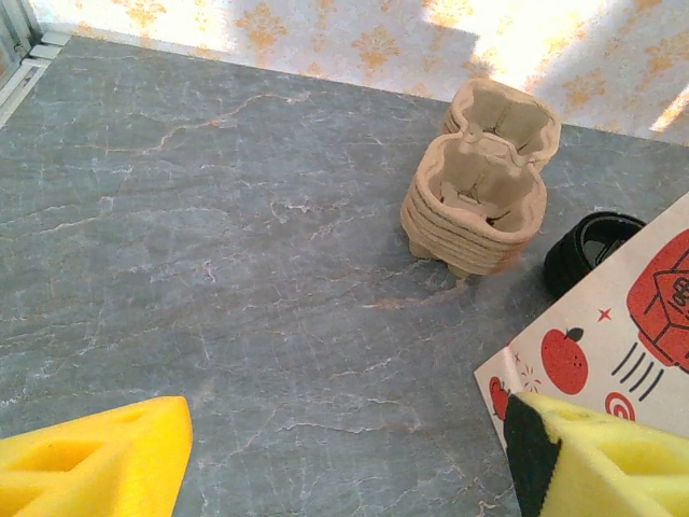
Prompt: Which way is the paper bag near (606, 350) from the fingertips, left or right, and how far?
Response: 13.0 cm right

Prompt: Tell me the distance between the camera and the paper bag.
Response: 20.9 cm

